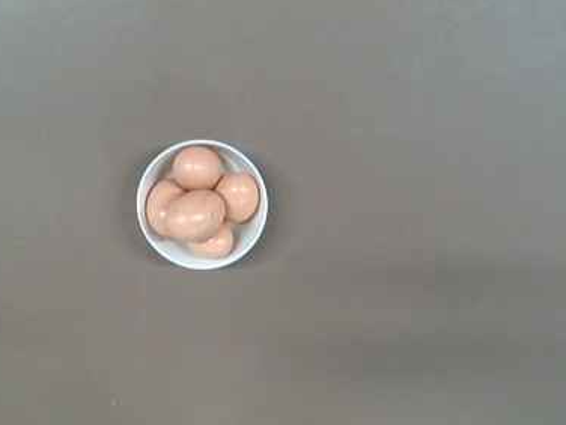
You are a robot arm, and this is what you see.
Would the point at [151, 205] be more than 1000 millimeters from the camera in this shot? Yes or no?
no
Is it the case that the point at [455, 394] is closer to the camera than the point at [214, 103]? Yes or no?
no
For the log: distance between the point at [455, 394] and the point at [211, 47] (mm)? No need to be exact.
442 millimeters
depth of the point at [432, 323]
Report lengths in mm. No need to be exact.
621 millimeters
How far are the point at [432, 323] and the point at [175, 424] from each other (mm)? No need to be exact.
298 millimeters
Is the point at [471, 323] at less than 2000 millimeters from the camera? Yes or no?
yes
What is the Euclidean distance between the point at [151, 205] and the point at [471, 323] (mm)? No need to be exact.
354 millimeters
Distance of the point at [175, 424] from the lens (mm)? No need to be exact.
620 millimeters
